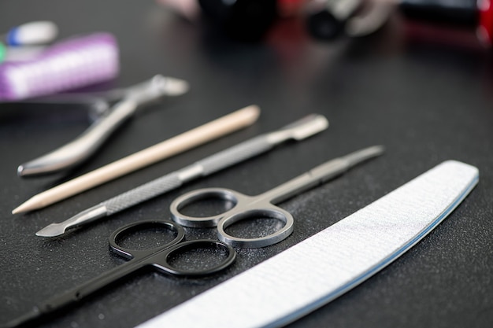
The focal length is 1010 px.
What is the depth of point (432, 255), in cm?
33.3
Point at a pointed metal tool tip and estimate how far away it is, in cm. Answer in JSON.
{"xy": [51, 230], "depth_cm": 34.3}
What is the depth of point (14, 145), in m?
0.423
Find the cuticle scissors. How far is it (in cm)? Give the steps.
Location: (264, 200)
Opposite edges: (185, 226), (382, 152)
Apparent size = sqrt((382 - 185)^2 + (226 - 152)^2) = 210 px
Physical size ≈ 7.6 cm
Depth = focal length * physical size / apparent size = 1010 * 7.6 / 210 = 36.6 cm
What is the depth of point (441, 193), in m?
0.362
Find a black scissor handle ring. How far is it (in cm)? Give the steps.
Location: (197, 246)
Opposite edges: (159, 261), (235, 253)
Apparent size = sqrt((235 - 159)^2 + (261 - 253)^2) = 76 px
Physical size ≈ 2.5 cm
Depth = focal length * physical size / apparent size = 1010 * 2.5 / 76 = 33.2 cm
